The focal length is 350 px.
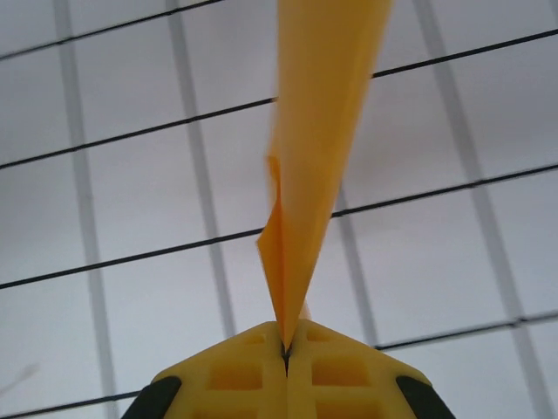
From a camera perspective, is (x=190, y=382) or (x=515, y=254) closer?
(x=190, y=382)

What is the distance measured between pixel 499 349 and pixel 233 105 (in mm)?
264

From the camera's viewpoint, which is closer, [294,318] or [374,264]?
[294,318]

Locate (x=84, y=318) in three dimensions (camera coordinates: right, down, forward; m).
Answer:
(-0.152, 0.082, 0.267)

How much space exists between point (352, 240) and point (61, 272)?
0.231m

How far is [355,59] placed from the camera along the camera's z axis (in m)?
0.273

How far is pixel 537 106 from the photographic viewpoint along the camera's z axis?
0.252 m

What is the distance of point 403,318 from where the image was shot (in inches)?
9.60

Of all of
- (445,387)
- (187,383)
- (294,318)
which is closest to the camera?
(187,383)

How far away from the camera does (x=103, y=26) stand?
0.975ft

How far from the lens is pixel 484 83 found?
0.848 feet

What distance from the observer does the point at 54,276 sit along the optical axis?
27.4 cm

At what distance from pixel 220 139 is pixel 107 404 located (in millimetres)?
220

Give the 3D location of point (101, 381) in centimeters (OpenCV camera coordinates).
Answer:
(-13.5, 12.8, 26.0)

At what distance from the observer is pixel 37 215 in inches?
11.10

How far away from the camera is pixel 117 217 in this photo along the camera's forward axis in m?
0.274

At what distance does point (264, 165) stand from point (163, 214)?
8.8 centimetres
